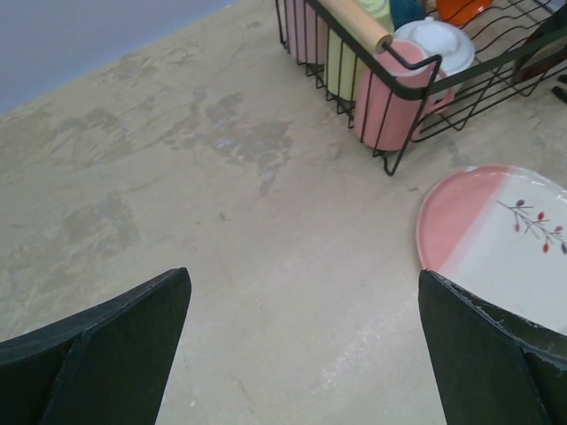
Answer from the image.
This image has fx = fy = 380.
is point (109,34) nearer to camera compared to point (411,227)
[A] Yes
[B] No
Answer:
[B] No
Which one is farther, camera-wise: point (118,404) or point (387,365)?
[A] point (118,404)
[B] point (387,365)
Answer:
[B] point (387,365)
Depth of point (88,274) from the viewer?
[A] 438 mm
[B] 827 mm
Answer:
[A] 438 mm
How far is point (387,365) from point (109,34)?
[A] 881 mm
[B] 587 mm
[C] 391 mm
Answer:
[B] 587 mm
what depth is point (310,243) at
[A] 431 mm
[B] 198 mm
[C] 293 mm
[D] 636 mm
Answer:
[A] 431 mm
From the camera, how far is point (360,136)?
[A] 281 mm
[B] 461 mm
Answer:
[B] 461 mm
